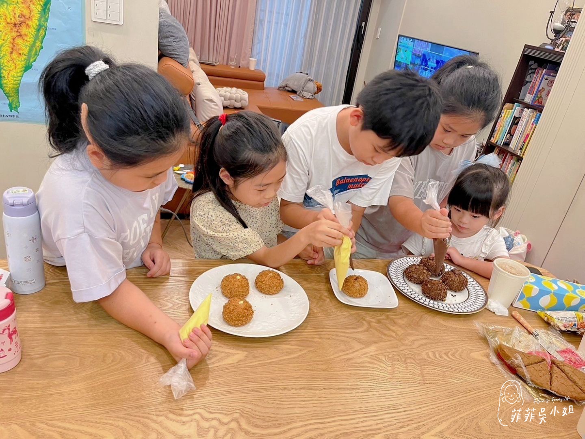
> What is the length of the white round plate seen at x=263, y=305 at its widest or tallest, whichever is longer, in m?
Maybe 0.24 m.
> What's the distance between the chocolate piping bag seen at x=437, y=243 and the white round plate seen at x=263, y=305, in m?
Estimated: 0.46 m.
> width of the paper cup seen at x=506, y=281, in m?
Approximately 0.08 m.
